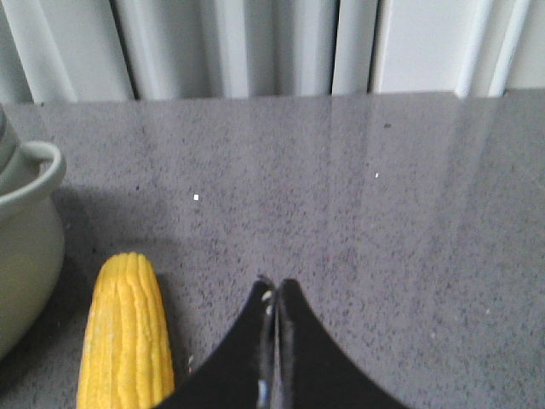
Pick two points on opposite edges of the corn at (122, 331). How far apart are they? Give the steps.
Physical size ≈ 4.7 cm
Opposite edges: (85, 331), (166, 331)
Apparent size = 166 − 85 = 81 px
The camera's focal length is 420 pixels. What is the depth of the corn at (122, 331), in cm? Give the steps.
Distance = focal length × physical size / apparent size = 420 × 4.7 / 81 = 24.4 cm
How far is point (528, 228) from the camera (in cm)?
37.6
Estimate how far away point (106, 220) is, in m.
0.399
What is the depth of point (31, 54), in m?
0.587
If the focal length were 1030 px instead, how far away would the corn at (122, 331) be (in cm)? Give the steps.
Distance = focal length × physical size / apparent size = 1030 × 4.7 / 81 = 59.8 cm
